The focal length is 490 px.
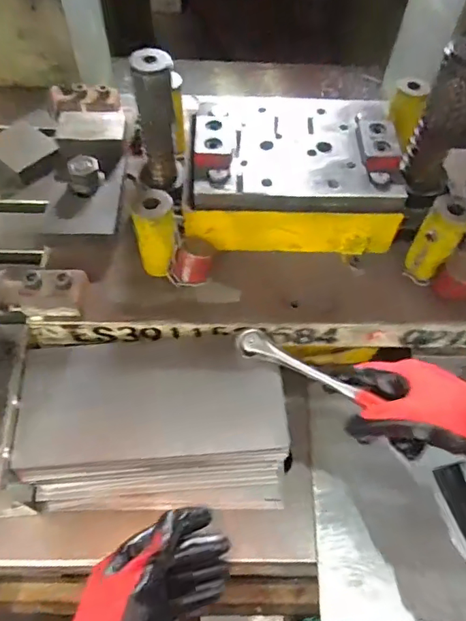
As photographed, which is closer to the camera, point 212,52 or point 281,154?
point 281,154

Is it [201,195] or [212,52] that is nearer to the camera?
[201,195]

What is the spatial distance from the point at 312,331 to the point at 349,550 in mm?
240

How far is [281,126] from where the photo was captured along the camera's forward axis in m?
0.561

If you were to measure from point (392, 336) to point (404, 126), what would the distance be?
0.271 metres

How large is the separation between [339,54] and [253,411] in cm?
215.9

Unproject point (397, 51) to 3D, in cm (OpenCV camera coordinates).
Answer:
(39.9, -62.8, 117.8)

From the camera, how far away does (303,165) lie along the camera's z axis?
1.738 feet

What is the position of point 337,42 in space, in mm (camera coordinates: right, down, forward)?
(464, -1189, 2157)

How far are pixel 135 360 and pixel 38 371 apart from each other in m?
0.097

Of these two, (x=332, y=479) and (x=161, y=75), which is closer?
(x=161, y=75)

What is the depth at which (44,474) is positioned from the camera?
1.569 ft

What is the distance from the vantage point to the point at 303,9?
2.156 meters

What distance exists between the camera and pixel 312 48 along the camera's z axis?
2.259m

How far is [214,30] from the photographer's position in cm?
241.6

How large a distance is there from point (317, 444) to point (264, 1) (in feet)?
7.385

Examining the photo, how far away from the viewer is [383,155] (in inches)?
20.77

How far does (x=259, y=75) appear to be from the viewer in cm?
131.1

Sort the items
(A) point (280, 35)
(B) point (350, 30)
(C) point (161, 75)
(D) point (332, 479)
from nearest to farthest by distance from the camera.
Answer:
(C) point (161, 75) → (D) point (332, 479) → (B) point (350, 30) → (A) point (280, 35)

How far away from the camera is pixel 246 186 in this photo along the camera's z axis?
0.507 metres

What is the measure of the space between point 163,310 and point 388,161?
0.964 feet

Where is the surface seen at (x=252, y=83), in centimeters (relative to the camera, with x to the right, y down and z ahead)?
(5.2, -60.7, 129.9)

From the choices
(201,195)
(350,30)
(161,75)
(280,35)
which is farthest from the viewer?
(280,35)
